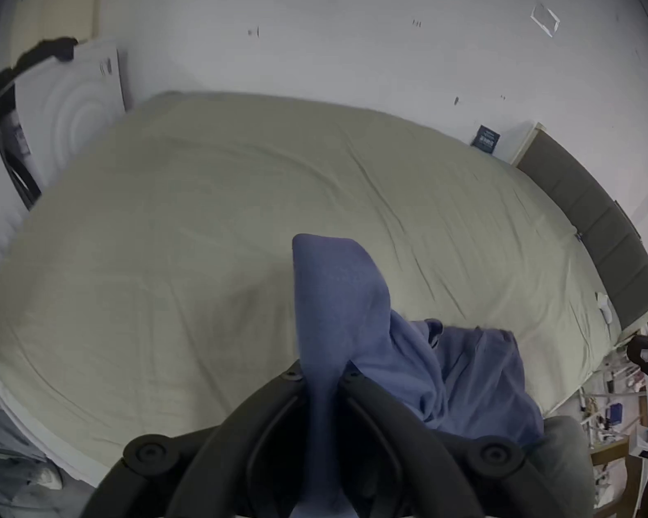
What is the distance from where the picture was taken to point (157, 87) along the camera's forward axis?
0.711 m

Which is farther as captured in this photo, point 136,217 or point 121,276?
point 136,217

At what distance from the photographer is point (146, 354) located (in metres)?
0.229

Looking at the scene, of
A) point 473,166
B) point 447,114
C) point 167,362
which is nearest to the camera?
point 167,362

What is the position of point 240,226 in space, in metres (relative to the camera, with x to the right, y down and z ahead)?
(-0.147, -0.058, 0.390)

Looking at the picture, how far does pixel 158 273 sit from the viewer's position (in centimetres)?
30.6

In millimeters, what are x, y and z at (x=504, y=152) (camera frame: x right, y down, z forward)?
(1108, -658, 1057)

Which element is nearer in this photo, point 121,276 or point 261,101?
point 121,276

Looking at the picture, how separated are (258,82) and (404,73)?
0.643 m

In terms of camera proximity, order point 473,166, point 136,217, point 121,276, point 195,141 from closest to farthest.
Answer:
point 121,276, point 136,217, point 195,141, point 473,166

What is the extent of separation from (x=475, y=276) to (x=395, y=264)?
0.176 m

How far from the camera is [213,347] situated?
256 millimetres

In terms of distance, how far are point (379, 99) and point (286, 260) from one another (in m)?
0.953

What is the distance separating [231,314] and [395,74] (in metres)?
1.111

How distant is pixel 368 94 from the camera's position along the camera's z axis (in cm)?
86.8

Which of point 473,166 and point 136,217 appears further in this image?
point 473,166

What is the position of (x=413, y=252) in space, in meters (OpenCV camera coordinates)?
(0.164, -0.012, 0.407)

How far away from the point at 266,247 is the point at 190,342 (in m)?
0.185

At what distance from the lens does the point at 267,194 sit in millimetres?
458

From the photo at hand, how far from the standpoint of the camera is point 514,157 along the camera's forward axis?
1.068 meters

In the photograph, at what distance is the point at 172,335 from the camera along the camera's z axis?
25.4cm

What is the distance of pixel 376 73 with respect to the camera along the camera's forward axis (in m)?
0.791

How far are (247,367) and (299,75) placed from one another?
1.059 m
